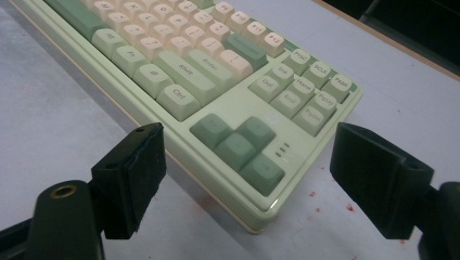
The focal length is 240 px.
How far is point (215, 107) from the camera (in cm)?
15.1
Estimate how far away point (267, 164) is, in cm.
12.7
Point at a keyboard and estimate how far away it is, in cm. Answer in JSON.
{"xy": [205, 73], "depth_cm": 16.4}
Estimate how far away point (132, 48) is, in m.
0.160
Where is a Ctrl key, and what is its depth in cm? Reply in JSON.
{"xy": [176, 100], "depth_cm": 14.0}
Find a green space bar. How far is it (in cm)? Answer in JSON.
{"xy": [81, 22], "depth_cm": 16.6}
